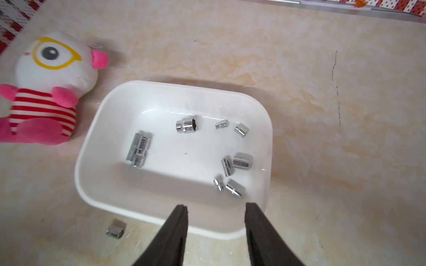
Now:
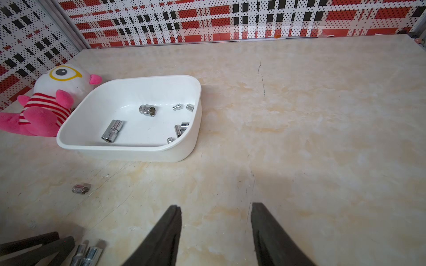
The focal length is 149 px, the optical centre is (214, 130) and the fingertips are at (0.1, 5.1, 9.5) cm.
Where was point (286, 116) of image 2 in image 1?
[368, 165]
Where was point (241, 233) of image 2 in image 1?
out of view
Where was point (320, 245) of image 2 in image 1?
out of view
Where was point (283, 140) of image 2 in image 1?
[361, 202]
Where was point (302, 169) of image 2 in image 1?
[383, 249]
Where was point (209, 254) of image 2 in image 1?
out of view
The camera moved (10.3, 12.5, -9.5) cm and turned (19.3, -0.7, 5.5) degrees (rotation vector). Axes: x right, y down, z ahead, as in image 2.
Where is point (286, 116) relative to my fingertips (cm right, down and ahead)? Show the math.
Match in image 1: (368, 165)
Lens distortion: small
Corrected for the turn = (368, 165) rotated by (-19.3, 0.7, -5.5) degrees = (399, 207)
Parallax in x = 399 - 286 = 113 px
Pixels from centre = 399 - 214 = 185 px
Depth = (focal length × move right - pixels from centre × move ahead) / parallax = (149 × 10.3 - 185 × (-9.5)) / 113 = (1534.7 - (-1757.5)) / 113 = 3292.2 / 113 = 29.1 cm
Right of the camera ≈ 14.1 cm
Down from the camera ≈ -2.5 cm
From the fingertips = (right, down, depth) - fingertips = (14.1, -2.5, 29.1) - (0.1, 5.1, 9.5) = (14.0, -7.6, 19.6) cm
Would closing now pinch that exact spot? no
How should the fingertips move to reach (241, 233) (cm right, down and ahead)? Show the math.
Match in image 1: out of view, so can't triangulate
Depth ≈ 19.6 cm
Right of the camera ≈ 3.6 cm
Down from the camera ≈ 12.6 cm
From the fingertips = (right, down, depth) - fingertips = (3.6, 12.6, 19.6) - (0.1, 5.1, 9.5) = (3.5, 7.5, 10.1) cm
Would closing now pinch that exact spot? no
